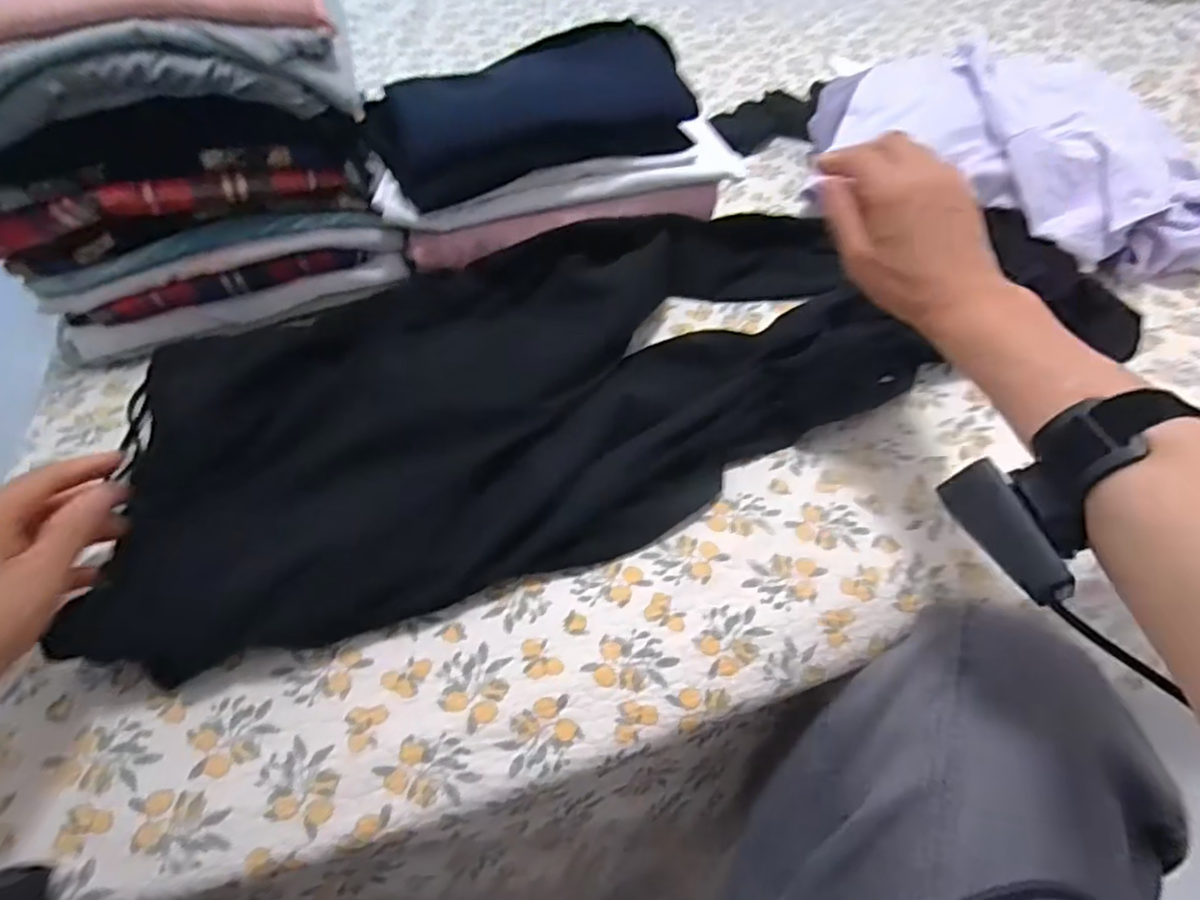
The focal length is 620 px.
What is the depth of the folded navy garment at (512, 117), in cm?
56.9
